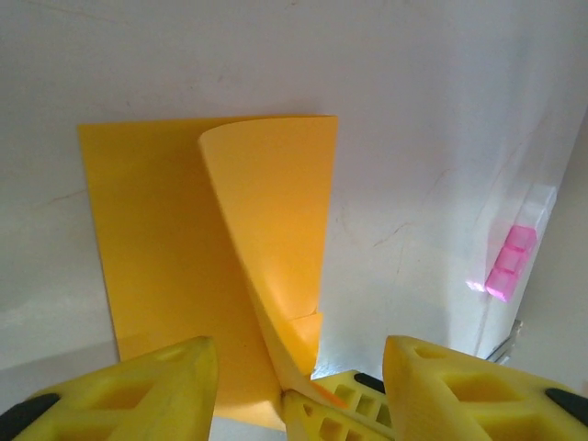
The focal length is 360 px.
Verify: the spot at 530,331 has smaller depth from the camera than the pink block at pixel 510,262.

No.

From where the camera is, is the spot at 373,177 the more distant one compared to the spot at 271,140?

Yes.

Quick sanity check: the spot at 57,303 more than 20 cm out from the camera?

No.

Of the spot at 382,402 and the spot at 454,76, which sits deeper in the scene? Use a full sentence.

Of the pair the spot at 382,402 and the spot at 454,76, the one farther out is the spot at 454,76.

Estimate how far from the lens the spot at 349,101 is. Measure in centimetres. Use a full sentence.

Along the camera's viewing axis, the spot at 349,101 is 16.7 cm out.

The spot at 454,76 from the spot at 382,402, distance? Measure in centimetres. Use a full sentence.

The real-world distance between the spot at 454,76 and the spot at 382,402 is approximately 19.8 cm.

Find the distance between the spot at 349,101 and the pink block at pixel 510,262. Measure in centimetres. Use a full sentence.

Going straight from the spot at 349,101 to the pink block at pixel 510,262 covers 34.0 cm.

